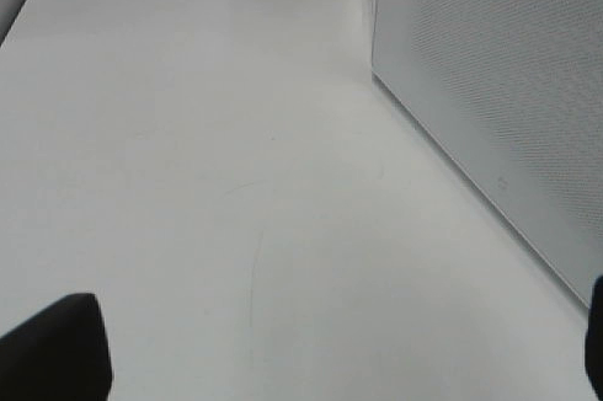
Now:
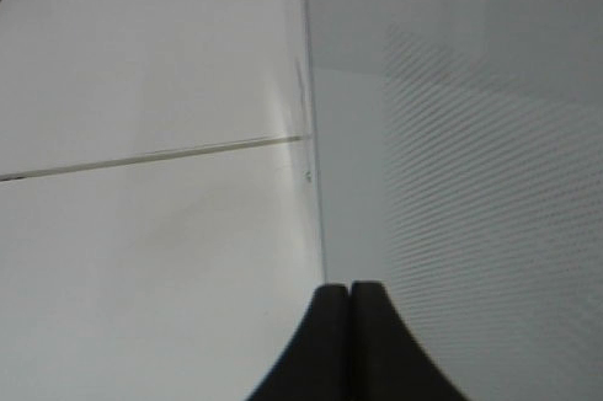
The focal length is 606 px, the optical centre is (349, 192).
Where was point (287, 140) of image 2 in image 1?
out of view
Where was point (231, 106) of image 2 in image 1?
out of view
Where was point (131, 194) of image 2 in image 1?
out of view
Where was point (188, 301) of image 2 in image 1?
[282, 36]
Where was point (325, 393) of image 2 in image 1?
on the gripper
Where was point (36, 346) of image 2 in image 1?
[188, 44]
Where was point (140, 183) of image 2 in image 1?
out of view
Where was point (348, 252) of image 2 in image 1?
[390, 0]
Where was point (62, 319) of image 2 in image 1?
[203, 32]
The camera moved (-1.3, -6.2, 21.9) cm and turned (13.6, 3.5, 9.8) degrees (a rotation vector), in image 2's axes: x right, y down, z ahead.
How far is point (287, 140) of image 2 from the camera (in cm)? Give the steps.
In image 1: out of view, so can't triangulate
Estimated depth: about 52.9 cm
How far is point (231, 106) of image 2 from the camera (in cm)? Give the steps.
In image 1: out of view, so can't triangulate
Estimated depth: about 57.9 cm
